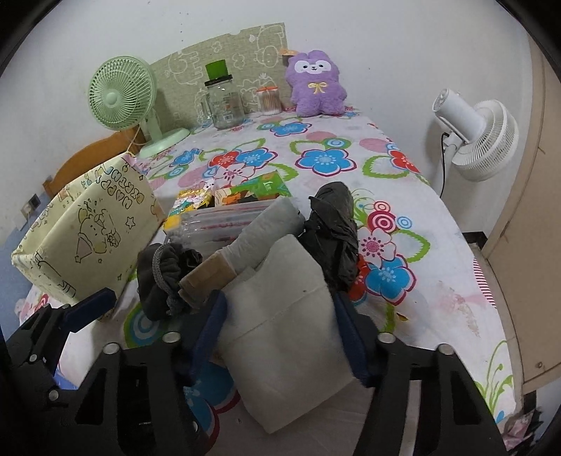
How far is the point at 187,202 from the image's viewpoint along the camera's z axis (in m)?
0.22

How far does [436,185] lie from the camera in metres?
0.56

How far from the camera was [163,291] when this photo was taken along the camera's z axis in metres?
0.13

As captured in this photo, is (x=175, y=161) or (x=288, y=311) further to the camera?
(x=175, y=161)

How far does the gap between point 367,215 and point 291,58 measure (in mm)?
525

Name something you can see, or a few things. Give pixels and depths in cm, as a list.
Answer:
- white cloth [291,337]: 9.5 cm

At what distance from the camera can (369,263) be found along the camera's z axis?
0.504 ft

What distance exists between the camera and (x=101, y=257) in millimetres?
148

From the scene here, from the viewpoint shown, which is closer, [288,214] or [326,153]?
[288,214]

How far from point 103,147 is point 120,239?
0.80 m

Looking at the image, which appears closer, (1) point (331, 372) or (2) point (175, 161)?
(1) point (331, 372)

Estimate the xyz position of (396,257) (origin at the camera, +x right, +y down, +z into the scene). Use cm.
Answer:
(9.2, 1.4, 15.2)

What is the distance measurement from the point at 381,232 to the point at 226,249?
5.06 inches

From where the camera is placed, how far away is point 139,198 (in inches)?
7.93

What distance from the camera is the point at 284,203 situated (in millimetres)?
144

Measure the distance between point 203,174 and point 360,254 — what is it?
0.863 feet

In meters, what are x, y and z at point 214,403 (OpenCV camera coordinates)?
(-0.039, 0.099, 0.100)

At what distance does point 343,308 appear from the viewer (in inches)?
3.74
